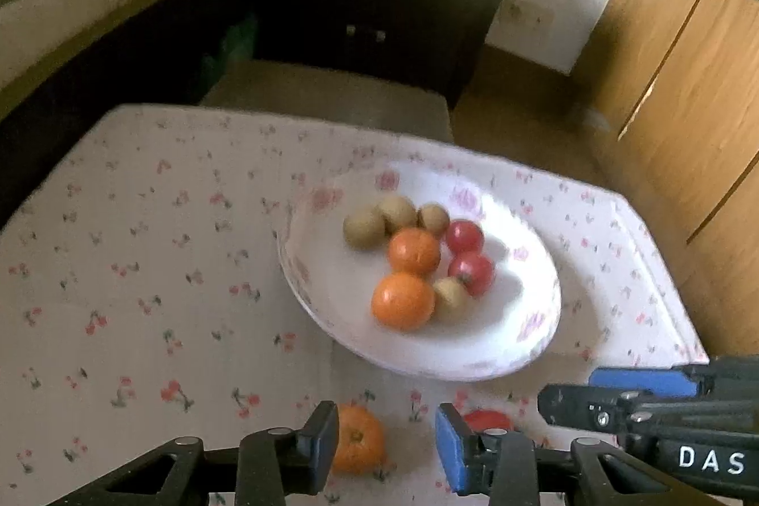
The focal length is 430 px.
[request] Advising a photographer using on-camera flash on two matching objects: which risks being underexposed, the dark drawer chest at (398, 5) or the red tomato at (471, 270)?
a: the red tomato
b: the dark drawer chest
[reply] b
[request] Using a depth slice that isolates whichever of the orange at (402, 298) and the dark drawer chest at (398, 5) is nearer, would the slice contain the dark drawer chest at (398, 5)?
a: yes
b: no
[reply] b
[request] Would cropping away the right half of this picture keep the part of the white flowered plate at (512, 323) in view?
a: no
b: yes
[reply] a
